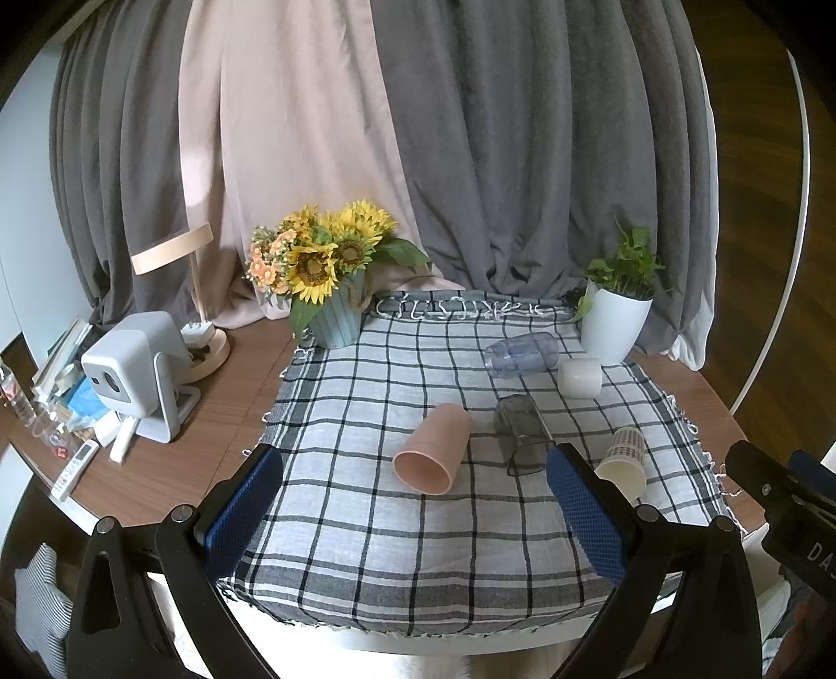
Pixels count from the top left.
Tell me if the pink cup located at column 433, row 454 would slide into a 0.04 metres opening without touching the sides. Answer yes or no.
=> no
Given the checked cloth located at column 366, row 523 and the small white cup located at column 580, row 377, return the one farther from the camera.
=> the small white cup
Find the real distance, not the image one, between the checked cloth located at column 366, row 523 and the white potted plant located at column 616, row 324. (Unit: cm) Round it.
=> 53 centimetres
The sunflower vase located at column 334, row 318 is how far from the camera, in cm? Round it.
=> 58 centimetres
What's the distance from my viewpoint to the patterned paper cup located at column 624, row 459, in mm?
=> 308 millimetres
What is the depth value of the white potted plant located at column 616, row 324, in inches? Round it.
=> 20 inches
